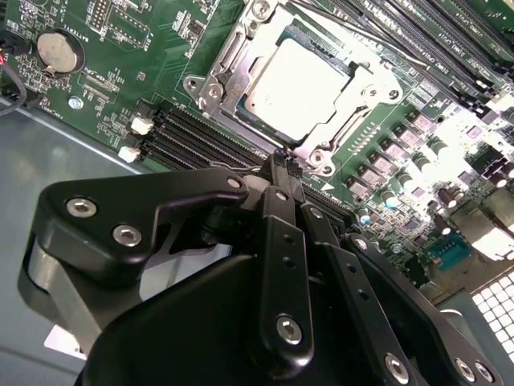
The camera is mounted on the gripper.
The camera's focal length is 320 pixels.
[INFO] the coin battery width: 2.4 cm
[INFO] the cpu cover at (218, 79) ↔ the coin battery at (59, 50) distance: 8.3 cm
